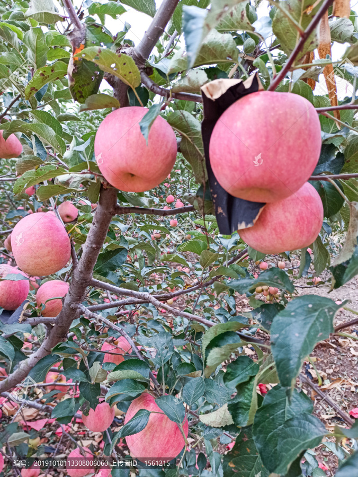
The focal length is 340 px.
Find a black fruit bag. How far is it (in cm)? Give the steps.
Position in the image: (212, 112)
Opposite edges: (222, 80), (231, 232)
Span in pixels = sqrt((231 - 222)**2 + (232 - 80)**2) = 152 px
Real span ~ 12.6 cm
Depth = focal length * real span / span in pixels = 340 * 12.6 / 152 = 28.2 cm
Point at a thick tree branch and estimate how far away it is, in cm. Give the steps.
Position in the image: (164, 306)
Opposite edges: (92, 280), (261, 342)
Span in pixels = sqrt((261 - 92)**2 + (342 - 280)**2) = 180 px
Real span ~ 22.3 cm
Depth = focal length * real span / span in pixels = 340 * 22.3 / 180 = 42.1 cm
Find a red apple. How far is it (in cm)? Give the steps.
Position in the image: (265, 146)
Opposite edges: (223, 186), (310, 103)
Span in pixels = sqrt((310 - 223)**2 + (186 - 103)**2) = 120 px
Real span ~ 8.7 cm
Depth = focal length * real span / span in pixels = 340 * 8.7 / 120 = 24.6 cm
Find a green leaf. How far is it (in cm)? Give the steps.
Position in the image: (300, 333)
Opposite edges: (278, 374), (321, 297)
Span in pixels = sqrt((321 - 278)**2 + (374 - 297)**2) = 88 px
Real span ~ 5.9 cm
Depth = focal length * real span / span in pixels = 340 * 5.9 / 88 = 22.8 cm
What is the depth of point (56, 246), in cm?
49.4
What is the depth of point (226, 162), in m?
0.26
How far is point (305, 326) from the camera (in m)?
0.23
